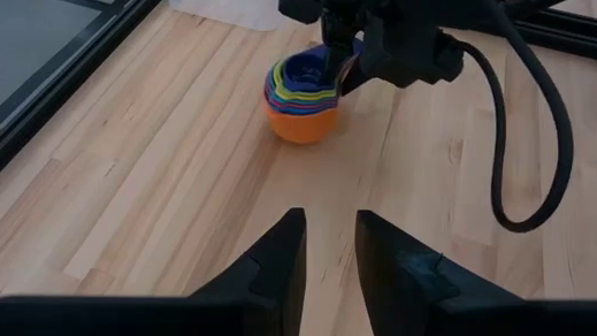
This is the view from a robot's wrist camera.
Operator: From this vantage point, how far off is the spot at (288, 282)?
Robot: 6.4 cm.
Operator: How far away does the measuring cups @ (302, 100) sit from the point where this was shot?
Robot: 37.0 cm.
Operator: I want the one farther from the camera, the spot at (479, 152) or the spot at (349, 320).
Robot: The spot at (479, 152).
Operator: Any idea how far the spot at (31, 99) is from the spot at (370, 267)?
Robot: 48.9 cm.
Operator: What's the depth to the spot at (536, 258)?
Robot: 37.2 cm.
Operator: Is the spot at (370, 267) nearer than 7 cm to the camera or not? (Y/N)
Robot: N.
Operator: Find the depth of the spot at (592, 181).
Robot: 42.5 cm.
